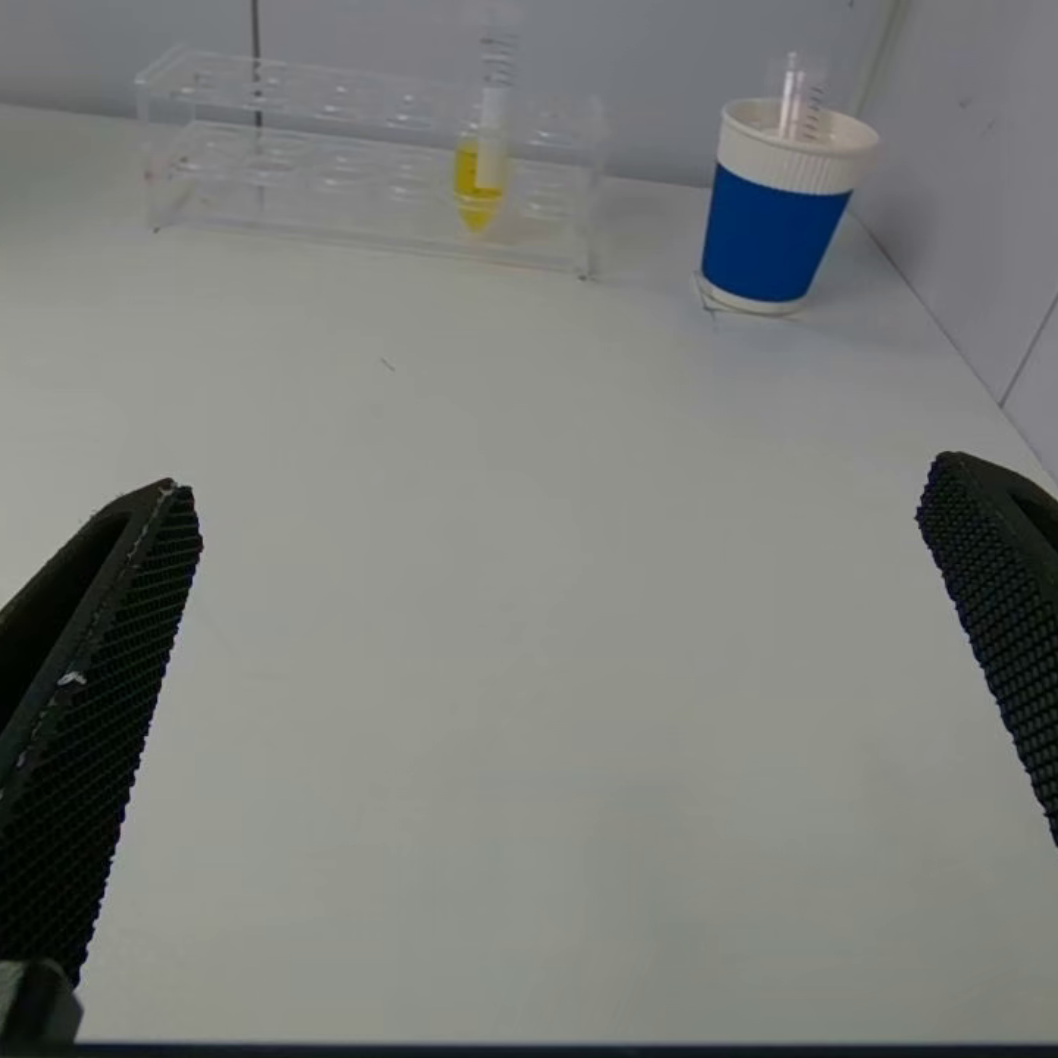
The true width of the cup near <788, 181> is 6.3 centimeters.
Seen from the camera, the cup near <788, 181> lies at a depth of 45.6 centimeters.
